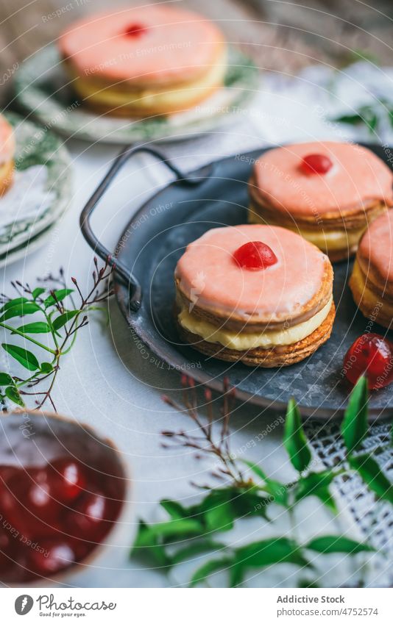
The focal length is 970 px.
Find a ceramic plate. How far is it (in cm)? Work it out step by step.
Pixel: (92, 126)
Edge pixels: (17, 98), (242, 104)
Size in pixels = sqrt((242 - 17)^2 + (104 - 98)^2) = 225 px
True size: about 13.0 cm
Depth = focal length * true size / size in pixels = 970 * 13.0 / 225 = 56.0 cm
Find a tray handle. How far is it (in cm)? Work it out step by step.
Pixel: (96, 200)
Edge pixels: (129, 307), (141, 147)
Size in pixels = sqrt((141 - 129)^2 + (307 - 147)^2) = 160 px
True size: about 7.0 cm
Depth = focal length * true size / size in pixels = 970 * 7.0 / 160 = 42.4 cm
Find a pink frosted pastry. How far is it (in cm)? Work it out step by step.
Pixel: (144, 59)
Edge pixels: (63, 57), (225, 59)
Size in pixels = sqrt((225 - 63)^2 + (59 - 57)^2) = 162 px
True size: about 9.4 cm
Depth = focal length * true size / size in pixels = 970 * 9.4 / 162 = 56.3 cm
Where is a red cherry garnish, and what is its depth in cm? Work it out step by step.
Pixel: (50, 556)
Edge pixels: (26, 564), (73, 550)
Size in pixels = sqrt((73 - 26)^2 + (564 - 550)^2) = 49 px
True size: about 1.8 cm
Depth = focal length * true size / size in pixels = 970 * 1.8 / 49 = 35.6 cm
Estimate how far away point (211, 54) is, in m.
0.56
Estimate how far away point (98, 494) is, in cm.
36.6
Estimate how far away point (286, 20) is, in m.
0.67
